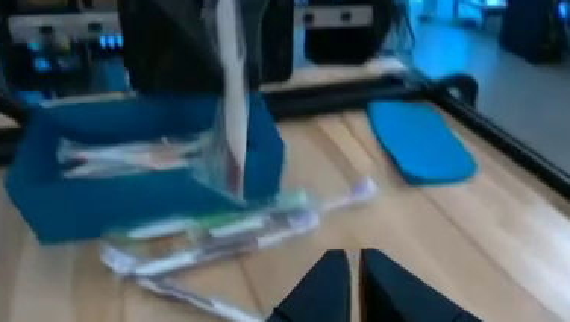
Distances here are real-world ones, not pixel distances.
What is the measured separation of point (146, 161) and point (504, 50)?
361.8 centimetres

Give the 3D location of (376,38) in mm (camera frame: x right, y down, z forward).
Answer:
(49, -65, 266)

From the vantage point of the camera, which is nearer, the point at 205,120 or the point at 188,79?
the point at 188,79

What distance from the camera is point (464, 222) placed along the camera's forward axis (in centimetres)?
47.9

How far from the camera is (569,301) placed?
0.383 m

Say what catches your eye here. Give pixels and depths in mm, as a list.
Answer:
- blue tray [47,195]: 441 mm

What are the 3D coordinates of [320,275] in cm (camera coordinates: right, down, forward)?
(0.7, 2.1, 8.9)

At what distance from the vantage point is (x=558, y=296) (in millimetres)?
388

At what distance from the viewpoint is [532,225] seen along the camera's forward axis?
18.59 inches

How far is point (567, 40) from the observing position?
10.914 feet

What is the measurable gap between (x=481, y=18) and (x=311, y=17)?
4250 millimetres

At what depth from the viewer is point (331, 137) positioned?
64.7 centimetres

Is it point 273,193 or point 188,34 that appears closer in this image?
point 188,34

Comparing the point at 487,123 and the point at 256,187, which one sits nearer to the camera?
the point at 256,187

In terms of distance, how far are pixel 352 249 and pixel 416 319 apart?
1.271ft

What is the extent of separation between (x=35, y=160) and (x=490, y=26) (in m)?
4.215

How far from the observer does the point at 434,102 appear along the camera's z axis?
726 millimetres

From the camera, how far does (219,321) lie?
38.1 cm
